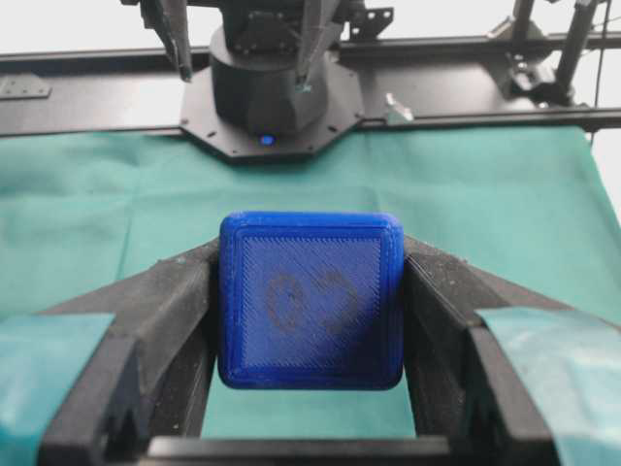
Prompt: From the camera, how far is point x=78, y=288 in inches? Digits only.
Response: 21.1

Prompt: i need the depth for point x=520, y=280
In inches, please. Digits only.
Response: 21.0

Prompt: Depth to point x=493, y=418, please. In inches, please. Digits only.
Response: 3.5

